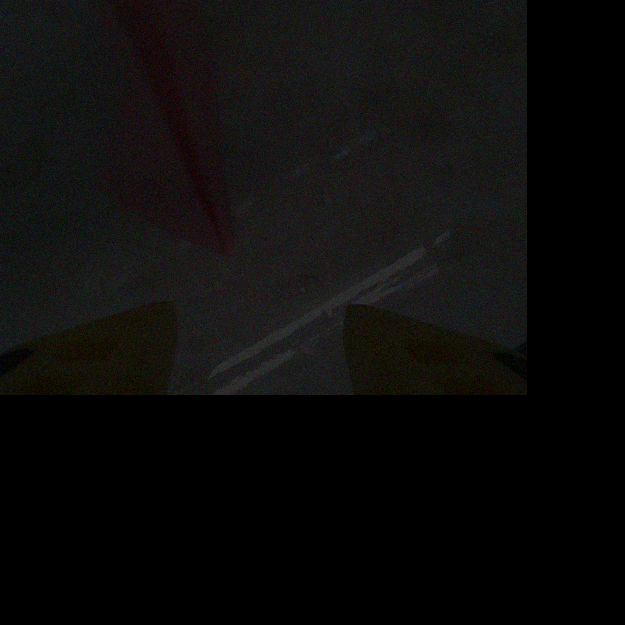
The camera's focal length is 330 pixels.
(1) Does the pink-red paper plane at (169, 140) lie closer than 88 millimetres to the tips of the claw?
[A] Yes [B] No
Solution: [B] No
